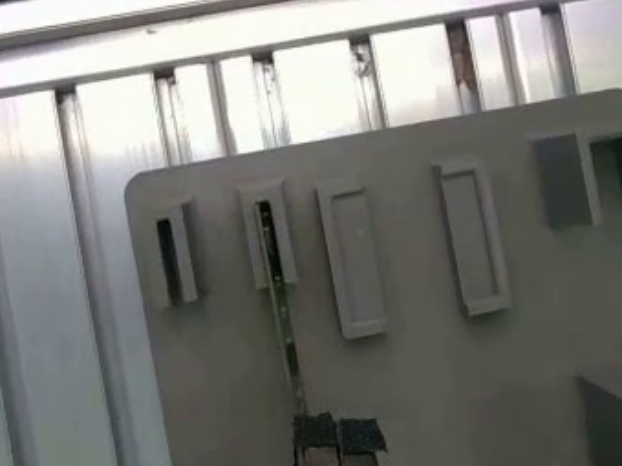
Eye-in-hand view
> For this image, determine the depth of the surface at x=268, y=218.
Depth: 26.2 cm.
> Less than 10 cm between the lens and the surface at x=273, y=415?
No
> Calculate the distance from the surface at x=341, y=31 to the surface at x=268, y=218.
Close to 8.5 cm.
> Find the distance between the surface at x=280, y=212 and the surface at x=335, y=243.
Around 2.6 cm.
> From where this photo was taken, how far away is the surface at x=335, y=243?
Looks like 27.3 cm.
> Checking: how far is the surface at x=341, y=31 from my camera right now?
I'd estimate 28.8 cm.
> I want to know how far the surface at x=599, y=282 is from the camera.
29.2 cm, roughly.
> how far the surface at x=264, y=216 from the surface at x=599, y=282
~13.6 cm
